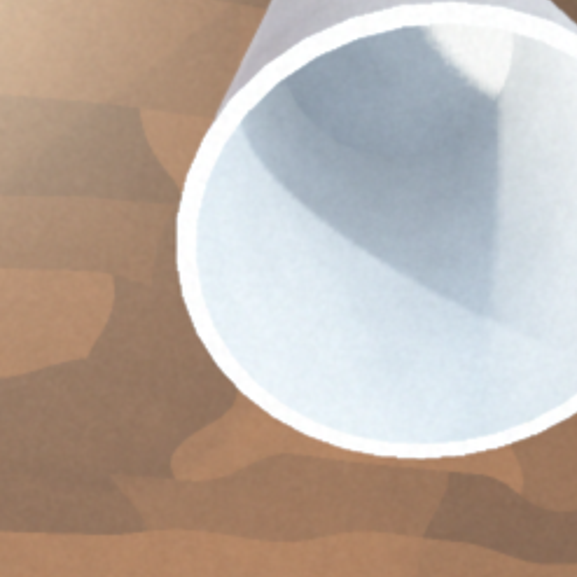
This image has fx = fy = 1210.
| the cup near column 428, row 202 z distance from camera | 29.1 centimeters |
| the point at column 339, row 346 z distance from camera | 24.7 centimeters |
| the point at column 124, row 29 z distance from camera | 29.7 centimeters |
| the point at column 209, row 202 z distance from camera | 21.7 centimeters |
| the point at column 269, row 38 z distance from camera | 21.4 centimeters |
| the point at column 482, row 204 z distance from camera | 28.1 centimeters |
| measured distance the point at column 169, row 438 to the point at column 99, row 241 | 6.7 centimeters |
